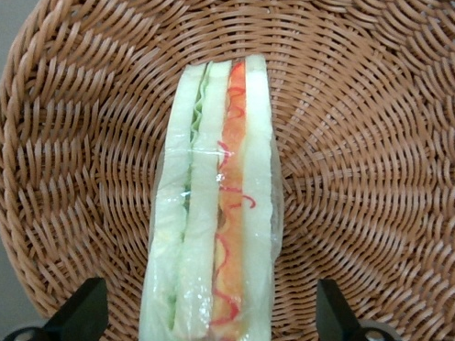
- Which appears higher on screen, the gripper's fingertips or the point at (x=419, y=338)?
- The gripper's fingertips are higher in the camera image.
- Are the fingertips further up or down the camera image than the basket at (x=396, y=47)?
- The fingertips are further down in the camera image.
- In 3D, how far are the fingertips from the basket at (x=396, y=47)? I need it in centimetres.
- It's 16.2 cm.
